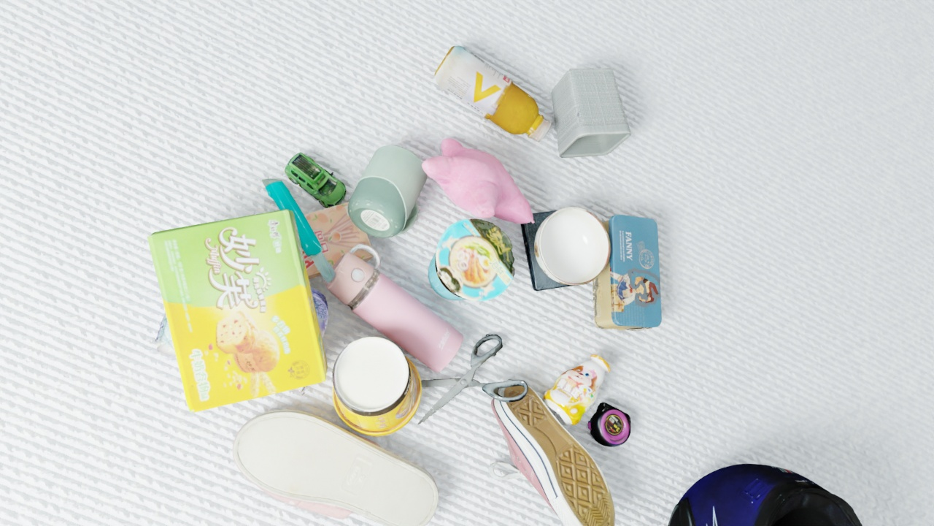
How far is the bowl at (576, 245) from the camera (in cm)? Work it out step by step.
Edge pixels: (570, 206), (570, 285)
Real size across the view ≈ 11.6 cm
Size in pixels = 285 - 206 = 79 px
Focal length ≈ 670 px
Depth = focal length × real size / size in pixels = 670 × 11.6 / 79 = 98.4 cm
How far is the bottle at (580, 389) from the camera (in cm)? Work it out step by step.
Edge pixels: (603, 358), (556, 416)
Real size across the view ≈ 10.8 cm
Size in pixels = √((603 - 556)² + (416 - 358)²) = 75 px
Depth = focal length × real size / size in pixels = 670 × 10.8 / 75 = 96.5 cm
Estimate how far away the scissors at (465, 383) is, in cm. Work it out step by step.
Edge pixels: (418, 422), (523, 396)
Real size across the view ≈ 15.1 cm
Size in pixels = √((523 - 418)² + (422 - 396)²) = 108 px
Depth = focal length × real size / size in pixels = 670 × 15.1 / 108 = 93.7 cm
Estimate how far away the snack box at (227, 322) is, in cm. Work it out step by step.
Edge pixels: (215, 221), (256, 398)
Real size across the view ≈ 21.2 cm
Size in pixels = √((256 - 215)² + (398 - 221)²) = 182 px
Depth = focal length × real size / size in pixels = 670 × 21.2 / 182 = 78.0 cm
